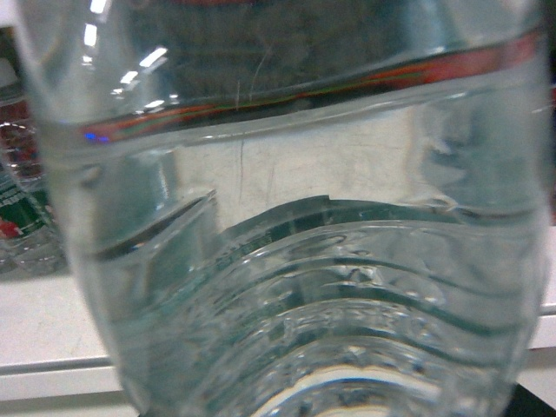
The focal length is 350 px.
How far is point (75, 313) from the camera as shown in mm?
363

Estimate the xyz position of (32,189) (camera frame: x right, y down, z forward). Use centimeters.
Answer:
(-23.6, -2.4, 32.4)

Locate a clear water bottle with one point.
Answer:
(296,260)

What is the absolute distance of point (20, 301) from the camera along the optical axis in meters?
0.39

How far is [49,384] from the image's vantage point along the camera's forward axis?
31.8cm

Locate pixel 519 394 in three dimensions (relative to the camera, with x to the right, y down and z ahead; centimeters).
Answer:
(5.3, 4.0, 7.7)

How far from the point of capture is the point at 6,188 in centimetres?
31.4

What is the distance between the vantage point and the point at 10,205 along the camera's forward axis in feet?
1.09

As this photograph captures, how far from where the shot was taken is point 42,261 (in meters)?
0.40

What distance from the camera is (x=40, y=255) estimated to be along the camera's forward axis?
1.293 feet

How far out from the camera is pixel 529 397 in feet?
0.25
